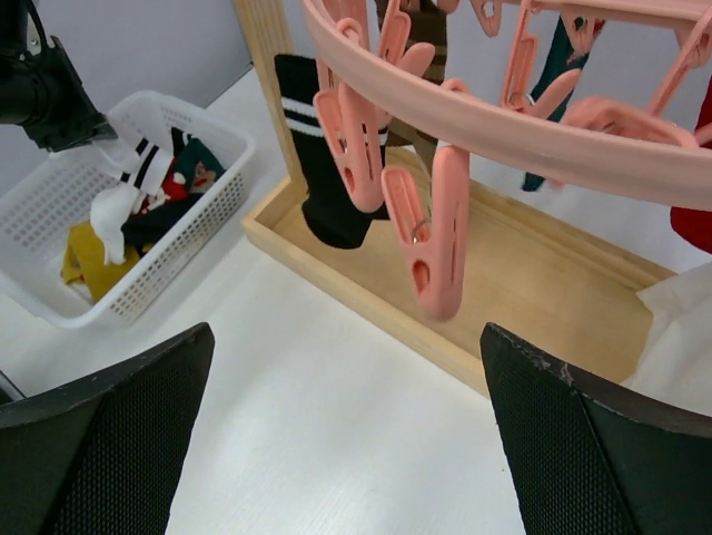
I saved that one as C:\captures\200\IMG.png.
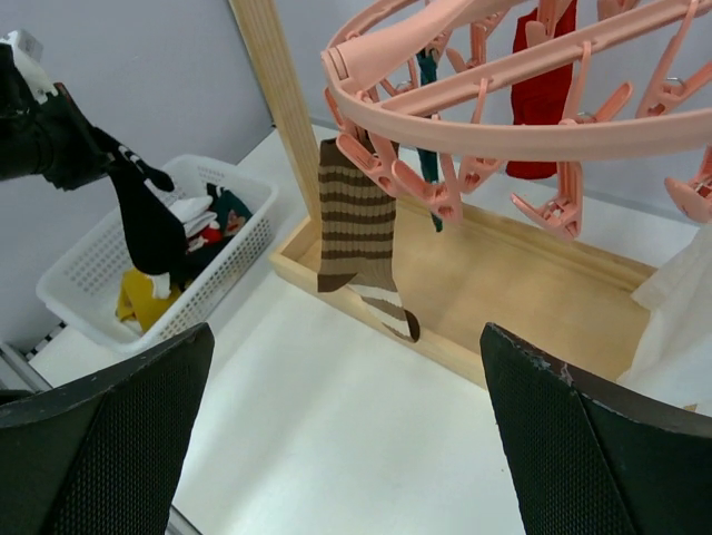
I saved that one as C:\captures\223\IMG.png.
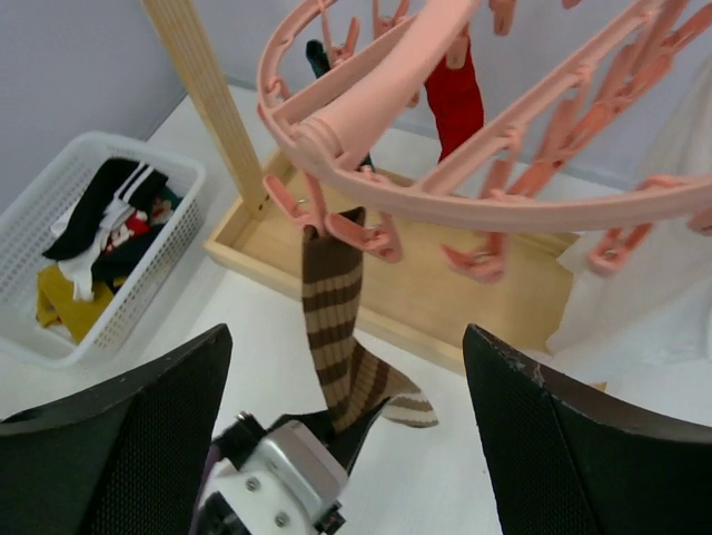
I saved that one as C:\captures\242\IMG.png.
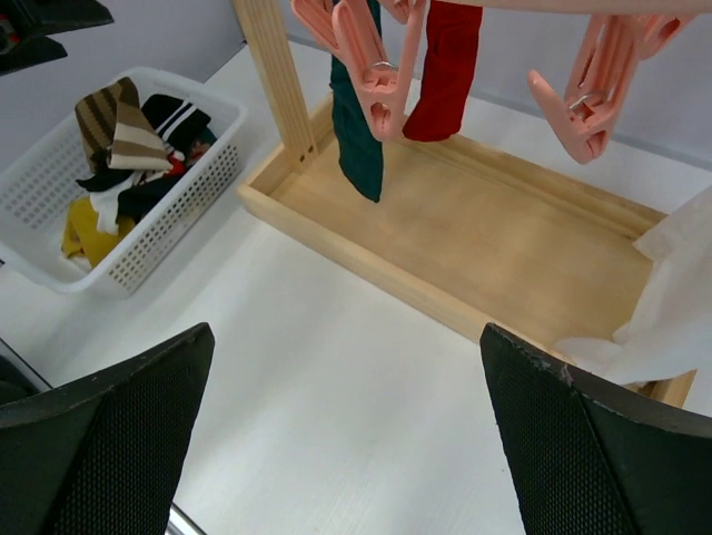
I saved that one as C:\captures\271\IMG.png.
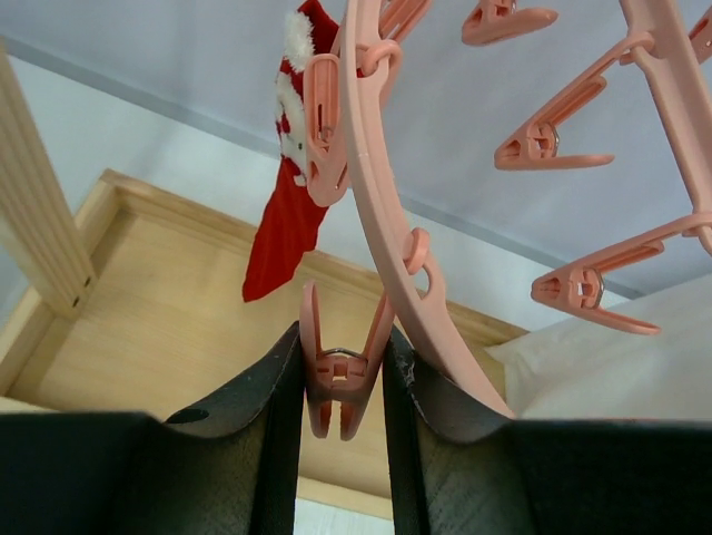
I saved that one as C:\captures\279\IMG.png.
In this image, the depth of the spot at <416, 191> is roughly 24.4 inches.
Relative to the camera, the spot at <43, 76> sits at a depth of 19.4 inches.
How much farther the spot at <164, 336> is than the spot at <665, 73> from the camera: 11.2 inches.
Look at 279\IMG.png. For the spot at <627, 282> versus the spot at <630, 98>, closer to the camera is the spot at <630, 98>.
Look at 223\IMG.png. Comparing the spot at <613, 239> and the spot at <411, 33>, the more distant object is the spot at <613, 239>.
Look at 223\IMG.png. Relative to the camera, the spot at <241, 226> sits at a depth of 30.1 inches.
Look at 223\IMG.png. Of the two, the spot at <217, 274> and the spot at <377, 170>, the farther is the spot at <217, 274>.
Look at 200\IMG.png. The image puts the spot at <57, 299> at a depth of 22.3 inches.
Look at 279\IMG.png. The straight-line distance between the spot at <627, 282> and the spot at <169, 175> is 28.2 inches.
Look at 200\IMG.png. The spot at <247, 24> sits 16.6 inches from the camera.
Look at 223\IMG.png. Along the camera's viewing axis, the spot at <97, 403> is 3.2 inches out.
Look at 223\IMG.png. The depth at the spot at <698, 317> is 13.0 inches.
